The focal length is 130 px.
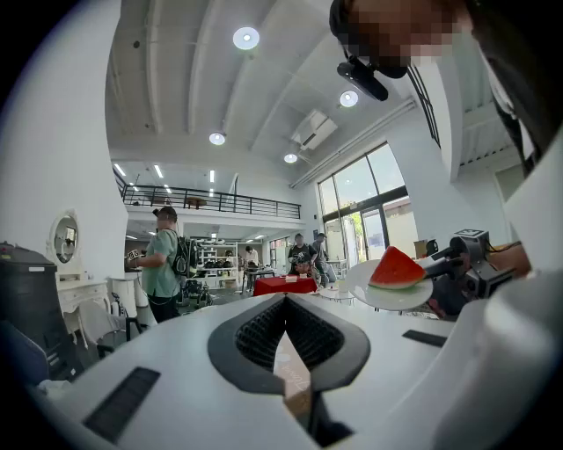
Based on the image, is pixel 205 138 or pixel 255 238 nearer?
pixel 205 138

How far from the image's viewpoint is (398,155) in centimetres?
285.6

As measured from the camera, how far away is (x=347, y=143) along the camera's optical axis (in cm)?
396.8

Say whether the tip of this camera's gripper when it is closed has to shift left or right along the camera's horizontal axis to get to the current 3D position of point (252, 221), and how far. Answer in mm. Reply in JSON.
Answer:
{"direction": "left", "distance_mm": 1245}

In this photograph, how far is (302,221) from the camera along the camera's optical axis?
6246 millimetres

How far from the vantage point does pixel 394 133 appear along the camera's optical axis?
283.4 cm

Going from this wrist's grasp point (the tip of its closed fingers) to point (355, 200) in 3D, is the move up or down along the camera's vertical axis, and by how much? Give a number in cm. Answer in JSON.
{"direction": "up", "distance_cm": 101.5}

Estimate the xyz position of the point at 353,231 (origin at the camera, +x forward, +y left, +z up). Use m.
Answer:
(4.551, -2.519, -0.141)

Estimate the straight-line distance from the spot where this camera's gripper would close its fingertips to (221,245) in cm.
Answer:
487.0

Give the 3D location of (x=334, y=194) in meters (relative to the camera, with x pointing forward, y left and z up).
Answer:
(5.198, -2.077, 1.360)

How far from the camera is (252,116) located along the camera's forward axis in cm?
407.1

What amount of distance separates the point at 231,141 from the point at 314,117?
3567 mm

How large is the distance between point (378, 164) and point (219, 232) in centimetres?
683.1

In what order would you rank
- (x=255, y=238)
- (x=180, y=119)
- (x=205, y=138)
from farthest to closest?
1. (x=255, y=238)
2. (x=205, y=138)
3. (x=180, y=119)

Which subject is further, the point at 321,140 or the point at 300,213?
the point at 300,213

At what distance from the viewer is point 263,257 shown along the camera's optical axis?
8839mm

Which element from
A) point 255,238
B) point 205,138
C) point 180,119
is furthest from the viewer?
point 255,238

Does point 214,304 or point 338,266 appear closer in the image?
point 214,304

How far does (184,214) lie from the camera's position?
387.6 centimetres

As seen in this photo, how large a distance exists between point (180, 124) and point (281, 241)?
24.465 ft

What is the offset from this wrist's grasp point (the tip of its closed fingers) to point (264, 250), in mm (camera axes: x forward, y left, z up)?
(8750, 1332, -1456)

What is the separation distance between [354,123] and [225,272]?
726.8 centimetres

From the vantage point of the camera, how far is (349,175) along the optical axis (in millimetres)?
4640

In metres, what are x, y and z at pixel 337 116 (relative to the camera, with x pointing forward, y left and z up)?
(3.826, -1.935, 4.055)

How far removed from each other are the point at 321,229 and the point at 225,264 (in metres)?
3.97

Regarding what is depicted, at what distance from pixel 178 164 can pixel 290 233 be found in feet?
20.58

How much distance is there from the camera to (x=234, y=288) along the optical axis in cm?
413.8
